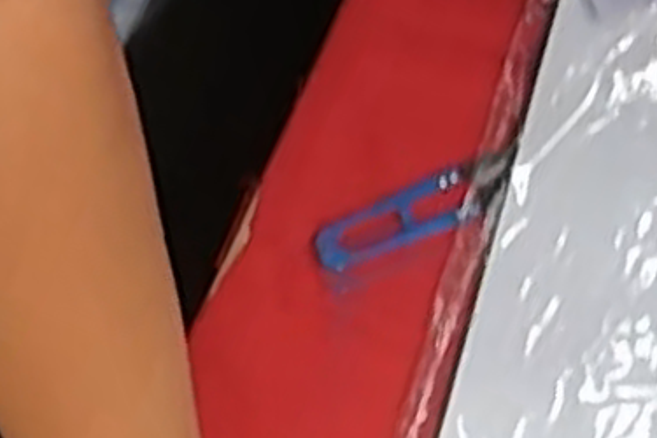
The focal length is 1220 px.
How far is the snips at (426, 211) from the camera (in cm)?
51.4
